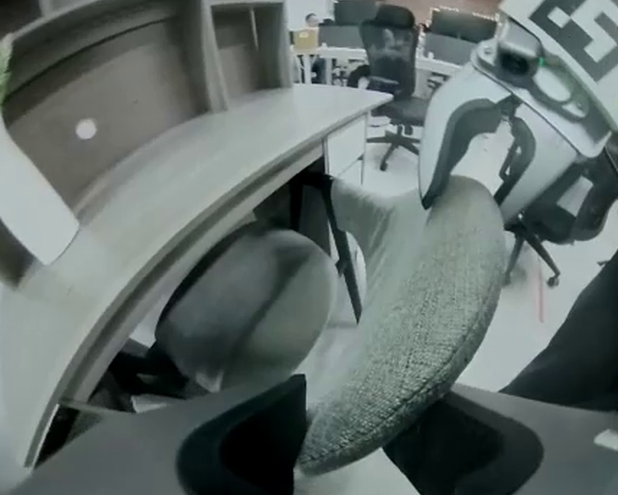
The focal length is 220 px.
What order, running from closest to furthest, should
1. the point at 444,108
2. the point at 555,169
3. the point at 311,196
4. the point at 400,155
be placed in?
the point at 555,169 → the point at 444,108 → the point at 311,196 → the point at 400,155

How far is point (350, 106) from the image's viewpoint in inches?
19.60

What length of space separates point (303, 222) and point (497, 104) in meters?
0.65

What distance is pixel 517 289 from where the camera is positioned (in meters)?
0.85

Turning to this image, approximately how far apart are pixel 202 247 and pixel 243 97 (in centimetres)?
58.9

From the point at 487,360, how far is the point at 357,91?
1.20 metres

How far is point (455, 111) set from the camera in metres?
0.12

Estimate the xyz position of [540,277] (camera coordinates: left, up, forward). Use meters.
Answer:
(-1.396, -0.142, 0.854)

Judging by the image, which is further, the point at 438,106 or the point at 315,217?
the point at 315,217

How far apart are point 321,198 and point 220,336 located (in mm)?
427

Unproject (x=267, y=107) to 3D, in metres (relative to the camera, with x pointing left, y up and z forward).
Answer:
(0.118, 0.359, 0.537)

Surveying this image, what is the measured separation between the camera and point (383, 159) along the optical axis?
5.316 feet

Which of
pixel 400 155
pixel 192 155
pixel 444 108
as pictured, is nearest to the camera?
pixel 444 108

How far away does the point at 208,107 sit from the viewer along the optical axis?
1.948ft

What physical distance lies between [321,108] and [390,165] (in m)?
1.42

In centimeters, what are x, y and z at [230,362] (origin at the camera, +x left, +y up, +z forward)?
(17.4, -23.4, 42.3)

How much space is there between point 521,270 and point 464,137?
1401 millimetres

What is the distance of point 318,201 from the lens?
2.068 feet

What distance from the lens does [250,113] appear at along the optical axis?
519mm

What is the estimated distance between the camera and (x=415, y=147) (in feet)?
5.40

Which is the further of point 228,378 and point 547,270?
point 547,270

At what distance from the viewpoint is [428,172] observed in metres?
0.15
